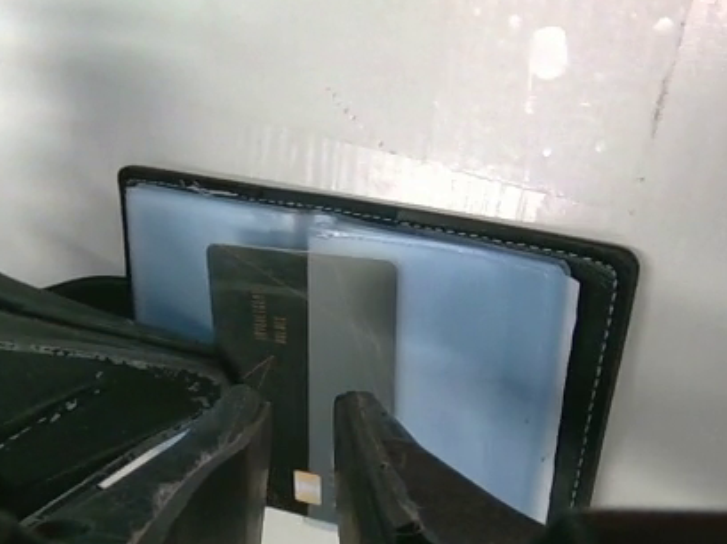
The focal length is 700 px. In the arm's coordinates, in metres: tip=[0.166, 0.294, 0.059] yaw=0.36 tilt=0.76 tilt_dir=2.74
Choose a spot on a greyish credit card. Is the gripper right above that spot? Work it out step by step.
Greyish credit card: at (303, 320)
Spot straight below the gripper: (394, 340)
Error right in the image ~ -0.027 m
Error up in the image ~ 0.000 m
Image right, in the arm's axes = (cos(yaw), sin(yaw)) = (cos(0.36), sin(0.36)) = (0.936, 0.352)
Image up, in the arm's axes = (-sin(yaw), cos(yaw)) = (-0.352, 0.936)
Move = error right * image right + error up * image up = -0.027 * (0.936, 0.352) + 0.000 * (-0.352, 0.936) = (-0.025, -0.010) m
New position = tip + move = (0.166, 0.294) + (-0.025, -0.010) = (0.141, 0.284) m
Length of the move = sqrt((-0.025)**2 + (-0.010)**2) = 0.027 m
Lined up (within 0.02 m)? 0.027 >= 0.02, so no
